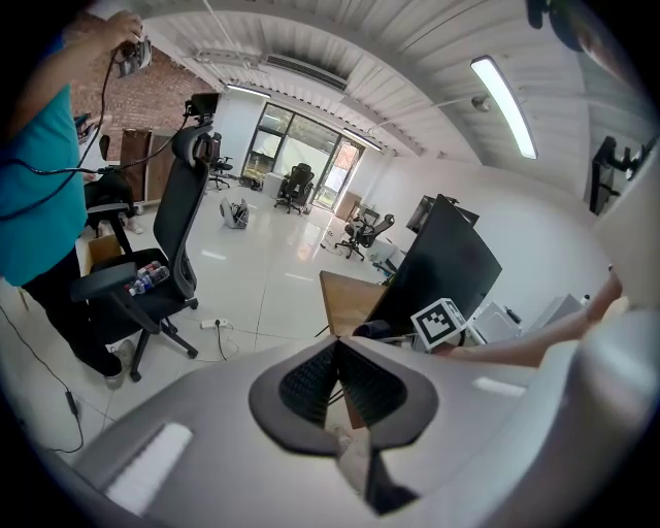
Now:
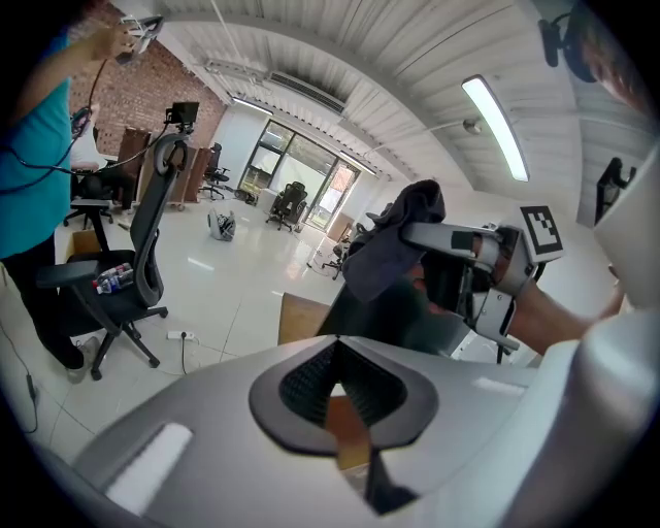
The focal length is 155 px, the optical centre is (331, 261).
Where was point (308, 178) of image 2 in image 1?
[312, 159]
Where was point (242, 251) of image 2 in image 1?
[254, 237]
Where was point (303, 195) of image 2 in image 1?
[310, 176]
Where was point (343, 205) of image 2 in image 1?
[350, 183]
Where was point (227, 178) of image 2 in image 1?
[230, 167]
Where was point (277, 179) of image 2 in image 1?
[281, 163]
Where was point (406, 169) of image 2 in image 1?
[413, 144]
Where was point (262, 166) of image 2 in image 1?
[263, 150]
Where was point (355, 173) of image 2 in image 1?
[359, 150]
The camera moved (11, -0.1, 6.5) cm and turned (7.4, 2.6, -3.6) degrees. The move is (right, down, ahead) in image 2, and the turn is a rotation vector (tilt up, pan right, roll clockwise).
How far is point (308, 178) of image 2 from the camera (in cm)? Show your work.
Match in image 1: (312, 159)
Lens distortion: too large to triangulate
Depth by eye ≈ 463.0 cm
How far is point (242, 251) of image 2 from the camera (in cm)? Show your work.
Match in image 1: (254, 237)
Lens distortion: too large to triangulate
Depth by eye ≈ 194.9 cm
